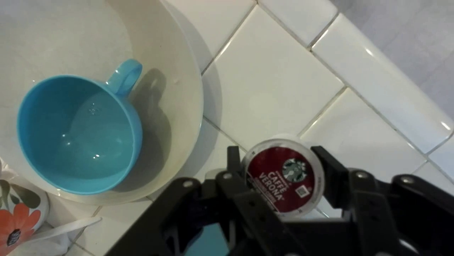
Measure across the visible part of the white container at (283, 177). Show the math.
Real size ≈ 5.0 cm
Edges: (259, 143), (315, 207)
Size in the image = √((315 - 259)² + (207 - 143)²) = 85 px
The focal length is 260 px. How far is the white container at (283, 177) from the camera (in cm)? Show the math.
Distance = focal length × real size / size in the image = 260 × 5.0 / 85 = 15.3 cm
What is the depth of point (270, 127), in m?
0.255
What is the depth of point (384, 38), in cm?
104.6
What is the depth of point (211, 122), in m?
0.259
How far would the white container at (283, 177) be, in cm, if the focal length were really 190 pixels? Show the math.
Distance = focal length × real size / size in the image = 190 × 5.0 / 85 = 11.2 cm
